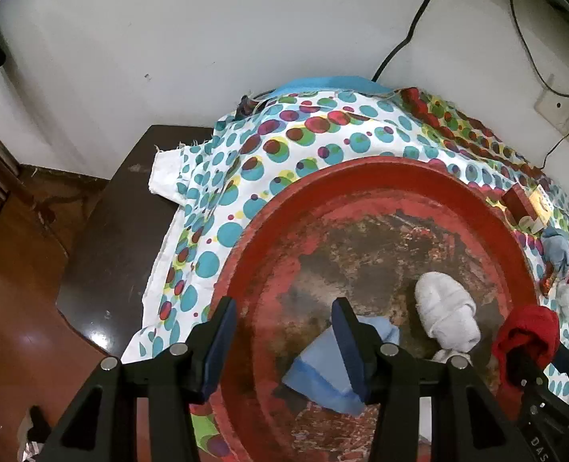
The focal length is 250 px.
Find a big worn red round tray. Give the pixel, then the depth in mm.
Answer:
(368, 172), 218 mm

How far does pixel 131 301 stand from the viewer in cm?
32.4

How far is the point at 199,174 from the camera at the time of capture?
1.271ft

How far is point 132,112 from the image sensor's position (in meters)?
0.497

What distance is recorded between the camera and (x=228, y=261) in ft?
0.538

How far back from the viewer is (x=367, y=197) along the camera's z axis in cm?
23.6

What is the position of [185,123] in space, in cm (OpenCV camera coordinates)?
(-23.1, -25.3, 50.0)

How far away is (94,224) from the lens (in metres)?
0.385

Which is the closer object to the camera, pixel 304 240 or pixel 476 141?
pixel 304 240

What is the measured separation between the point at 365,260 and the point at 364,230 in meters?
0.030

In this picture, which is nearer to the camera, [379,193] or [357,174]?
[357,174]

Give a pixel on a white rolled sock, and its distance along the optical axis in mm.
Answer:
[445, 312], 143 mm

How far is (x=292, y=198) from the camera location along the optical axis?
19.3cm

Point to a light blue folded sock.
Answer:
(320, 376)

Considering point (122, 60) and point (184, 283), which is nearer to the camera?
point (184, 283)

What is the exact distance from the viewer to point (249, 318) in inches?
7.19

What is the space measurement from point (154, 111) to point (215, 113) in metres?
0.178

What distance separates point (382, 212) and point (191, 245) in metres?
0.205

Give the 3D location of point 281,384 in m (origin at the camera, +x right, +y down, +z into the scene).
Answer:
(-0.002, 0.116, 0.159)

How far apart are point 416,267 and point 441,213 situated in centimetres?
7.9
